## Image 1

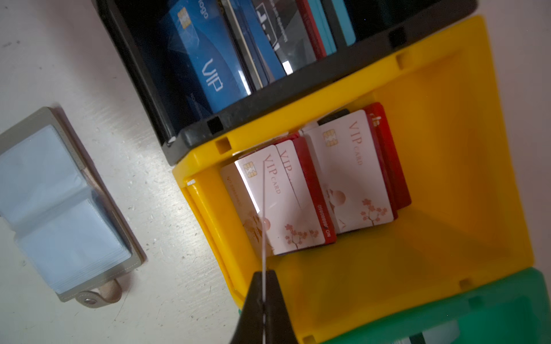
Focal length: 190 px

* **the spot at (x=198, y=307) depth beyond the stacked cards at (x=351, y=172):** 5.0 cm
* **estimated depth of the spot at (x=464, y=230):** 11.9 cm
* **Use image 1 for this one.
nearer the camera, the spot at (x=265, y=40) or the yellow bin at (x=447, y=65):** the yellow bin at (x=447, y=65)
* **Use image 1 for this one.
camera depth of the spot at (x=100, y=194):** 18.3 cm
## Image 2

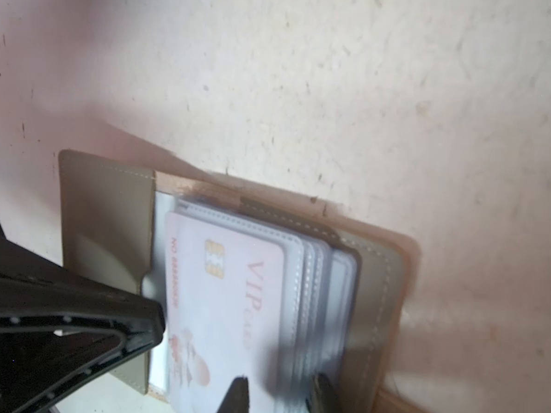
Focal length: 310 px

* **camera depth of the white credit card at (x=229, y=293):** 10.2 cm
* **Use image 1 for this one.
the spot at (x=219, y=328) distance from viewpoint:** 20.3 cm
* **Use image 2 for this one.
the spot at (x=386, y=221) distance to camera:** 8.2 cm
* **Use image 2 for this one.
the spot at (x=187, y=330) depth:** 11.9 cm
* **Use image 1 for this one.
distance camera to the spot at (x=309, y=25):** 13.4 cm
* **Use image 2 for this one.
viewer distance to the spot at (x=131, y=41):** 13.6 cm
